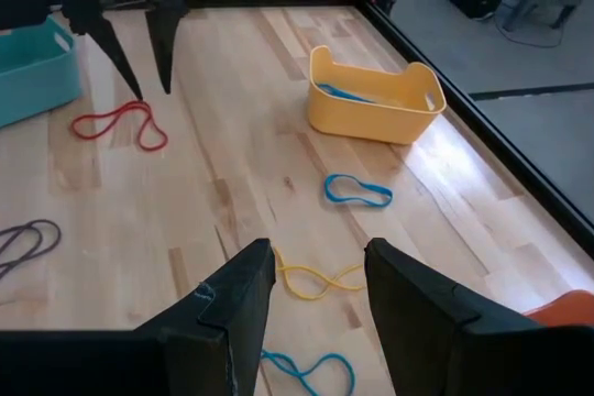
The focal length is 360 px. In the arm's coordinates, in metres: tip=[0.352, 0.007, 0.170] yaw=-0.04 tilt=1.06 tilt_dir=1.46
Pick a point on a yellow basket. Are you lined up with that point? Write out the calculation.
Yellow basket: pixel (392, 120)
Going straight down, the gripper lands at: (273, 386)
Offset right in the image ≈ 0.118 m
Offset up in the image ≈ 0.257 m
Image right, in the arm's axes = (cos(yaw), sin(yaw)) = (cos(-0.04), sin(-0.04)) = (0.999, -0.040)
Image up, in the arm's axes = (-sin(yaw), cos(yaw)) = (0.040, 0.999)
Move = offset right × image right + offset up × image up = 0.118 × (0.999, -0.040) + 0.257 × (0.040, 0.999) = (0.128, 0.252) m
Goal = tip + move = (0.352, 0.007) + (0.128, 0.252) = (0.480, 0.259) m
Distance to move = √(0.128² + 0.252²) = 0.283 m
Lined up (within 0.02 m)? 0.283 ≥ 0.02, so no
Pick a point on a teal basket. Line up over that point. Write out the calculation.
Teal basket: pixel (10, 73)
Going straight down, the gripper lands at: (273, 386)
Offset right in the image ≈ -0.250 m
Offset up in the image ≈ 0.230 m
Image right, in the arm's axes = (cos(yaw), sin(yaw)) = (cos(-0.04), sin(-0.04)) = (0.999, -0.040)
Image up, in the arm's axes = (-sin(yaw), cos(yaw)) = (0.040, 0.999)
Move = offset right × image right + offset up × image up = -0.250 × (0.999, -0.040) + 0.230 × (0.040, 0.999) = (-0.241, 0.240) m
Goal = tip + move = (0.352, 0.007) + (-0.241, 0.240) = (0.111, 0.247) m
Distance to move = √((-0.241)² + 0.240²) = 0.340 m
Lined up before the move (within 0.02 m)? 0.340 ≥ 0.02, so no
